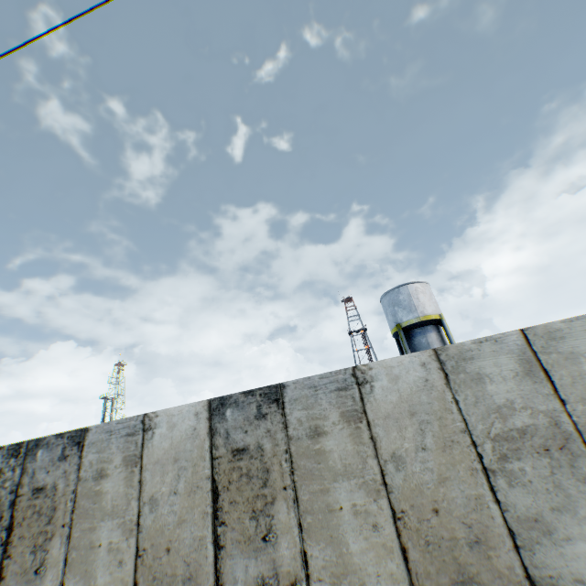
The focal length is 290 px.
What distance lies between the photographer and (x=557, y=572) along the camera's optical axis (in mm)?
3137

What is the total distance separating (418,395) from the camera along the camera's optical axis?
416 cm

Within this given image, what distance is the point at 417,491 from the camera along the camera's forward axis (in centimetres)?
372

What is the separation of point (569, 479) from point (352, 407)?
2.55m

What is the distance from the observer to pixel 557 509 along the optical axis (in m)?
3.34

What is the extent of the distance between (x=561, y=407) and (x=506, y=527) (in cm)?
160

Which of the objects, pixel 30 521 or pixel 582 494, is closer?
pixel 582 494

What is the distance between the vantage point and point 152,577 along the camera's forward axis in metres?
4.05

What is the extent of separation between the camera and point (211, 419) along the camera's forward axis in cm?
477

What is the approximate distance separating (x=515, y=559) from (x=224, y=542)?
351 centimetres

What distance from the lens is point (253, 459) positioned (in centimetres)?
436

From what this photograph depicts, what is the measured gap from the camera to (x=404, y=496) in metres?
3.73

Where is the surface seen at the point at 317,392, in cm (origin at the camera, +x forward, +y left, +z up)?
(453, -37, -154)

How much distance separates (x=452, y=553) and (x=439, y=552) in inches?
5.8

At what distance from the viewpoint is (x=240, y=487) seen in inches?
167

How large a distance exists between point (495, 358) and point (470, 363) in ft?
1.12

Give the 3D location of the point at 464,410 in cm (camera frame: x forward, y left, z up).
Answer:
(395, -232, -159)

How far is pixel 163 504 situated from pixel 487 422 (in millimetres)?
4773

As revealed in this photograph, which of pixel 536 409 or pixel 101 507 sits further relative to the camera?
pixel 101 507

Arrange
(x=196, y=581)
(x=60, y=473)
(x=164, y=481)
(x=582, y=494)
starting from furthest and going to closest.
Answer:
(x=60, y=473) > (x=164, y=481) > (x=196, y=581) > (x=582, y=494)

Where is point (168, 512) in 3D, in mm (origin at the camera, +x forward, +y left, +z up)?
(4352, 1856, -3257)

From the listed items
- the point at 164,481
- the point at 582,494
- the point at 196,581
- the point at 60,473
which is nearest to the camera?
the point at 582,494
